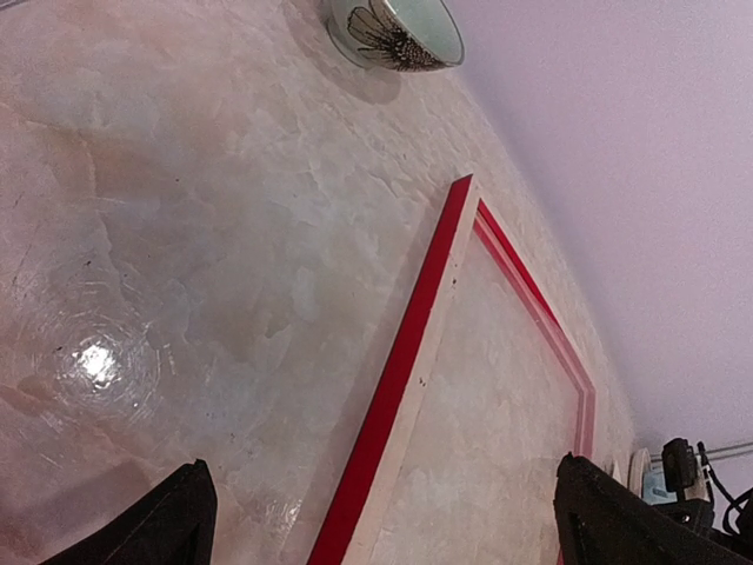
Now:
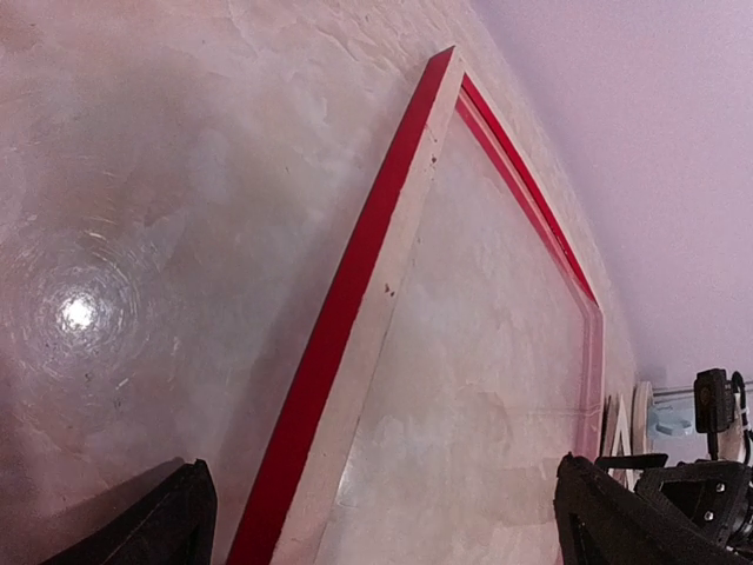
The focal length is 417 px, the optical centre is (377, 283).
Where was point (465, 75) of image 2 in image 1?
[480, 200]
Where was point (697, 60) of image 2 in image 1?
[684, 158]
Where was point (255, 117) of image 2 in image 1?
[331, 255]
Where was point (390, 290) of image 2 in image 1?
[422, 381]
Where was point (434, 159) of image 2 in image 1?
[455, 281]
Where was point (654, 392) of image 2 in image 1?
[652, 458]
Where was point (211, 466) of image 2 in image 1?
[303, 496]
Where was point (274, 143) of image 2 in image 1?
[344, 275]
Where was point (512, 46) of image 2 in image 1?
[521, 151]
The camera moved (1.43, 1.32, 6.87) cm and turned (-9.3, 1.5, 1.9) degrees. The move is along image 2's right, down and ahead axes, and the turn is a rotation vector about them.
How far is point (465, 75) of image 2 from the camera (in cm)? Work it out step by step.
Same point in image 1: (480, 200)
Lens distortion: too large to triangulate
Estimated depth ≈ 24.7 cm
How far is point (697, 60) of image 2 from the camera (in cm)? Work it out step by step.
Same point in image 1: (684, 158)
Lens distortion: too large to triangulate
Estimated depth ≈ 31.9 cm
